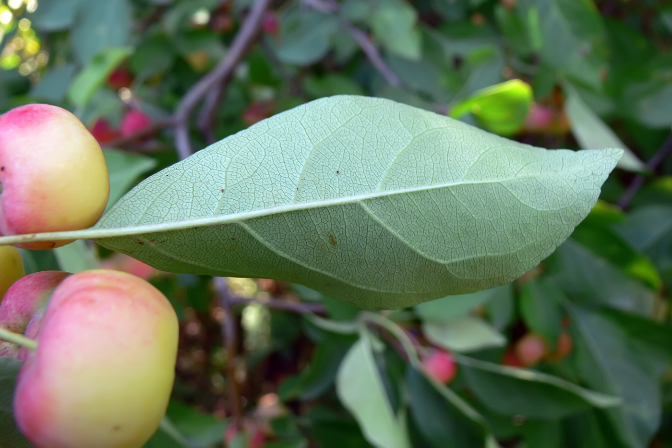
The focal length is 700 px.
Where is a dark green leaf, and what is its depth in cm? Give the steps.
Location: (527, 392)
Endpoints: (464, 375), (616, 405)
Apparent span = √((616 − 464)² + (405 − 375)²) = 155 px
Real span ≈ 4.4 cm
Depth = focal length × real span / apparent span = 700 × 4.4 / 155 = 19.9 cm
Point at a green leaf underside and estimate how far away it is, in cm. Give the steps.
Location: (357, 204)
Endpoints: (0, 241), (597, 194)
Apparent span = √((597 − 0)² + (241 − 194)²) = 599 px
Real span ≈ 9.7 cm
Depth = focal length × real span / apparent span = 700 × 9.7 / 599 = 11.3 cm
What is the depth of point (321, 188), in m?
0.114
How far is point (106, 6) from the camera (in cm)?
24.3
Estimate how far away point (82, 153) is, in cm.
10.9
